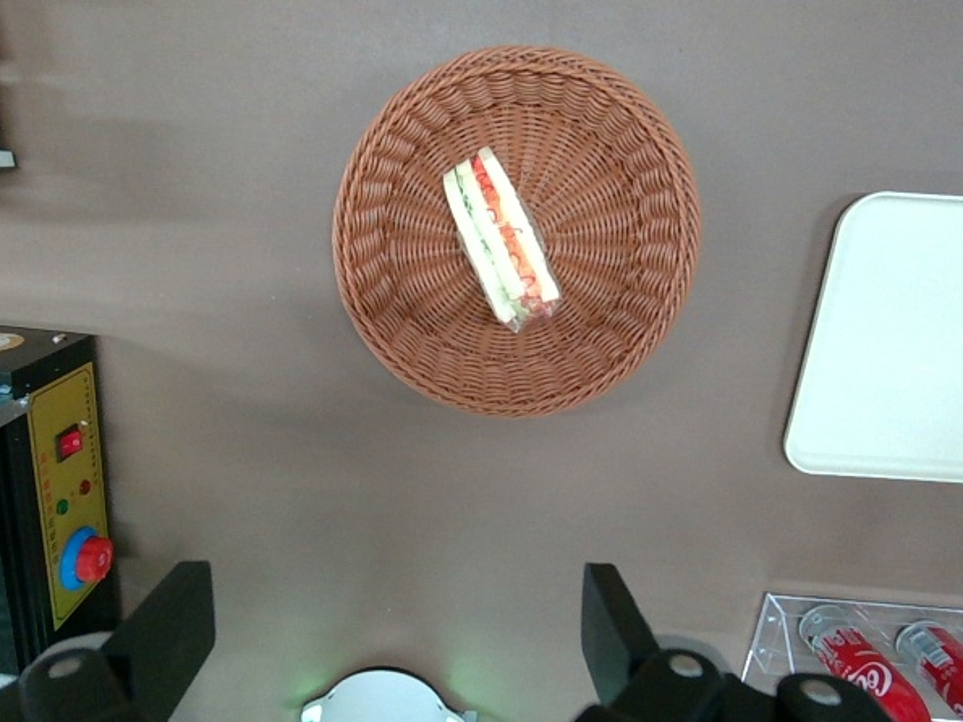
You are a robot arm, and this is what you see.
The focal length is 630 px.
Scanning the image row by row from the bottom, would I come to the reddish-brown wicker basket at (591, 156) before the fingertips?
No
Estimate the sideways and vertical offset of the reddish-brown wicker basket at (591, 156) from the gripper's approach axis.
Right by 13.2 centimetres, up by 16.9 centimetres
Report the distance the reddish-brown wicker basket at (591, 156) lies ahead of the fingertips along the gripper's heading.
38.9 centimetres
